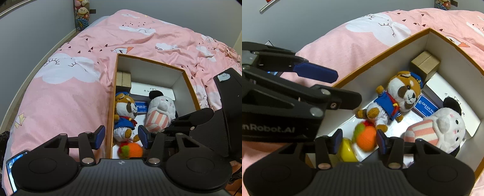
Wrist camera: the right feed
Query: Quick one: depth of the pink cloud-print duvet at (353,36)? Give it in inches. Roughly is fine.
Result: 9 in or so.
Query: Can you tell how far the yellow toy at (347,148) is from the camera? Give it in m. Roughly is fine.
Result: The camera is 0.17 m from the yellow toy at (347,148).
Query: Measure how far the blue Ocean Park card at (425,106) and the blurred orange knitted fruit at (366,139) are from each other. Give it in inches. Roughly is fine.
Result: ~5 in
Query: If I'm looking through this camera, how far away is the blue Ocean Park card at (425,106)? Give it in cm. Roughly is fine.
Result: About 22 cm.
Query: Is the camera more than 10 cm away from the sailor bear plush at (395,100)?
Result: Yes.
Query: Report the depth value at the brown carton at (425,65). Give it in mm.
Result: 199 mm, roughly.
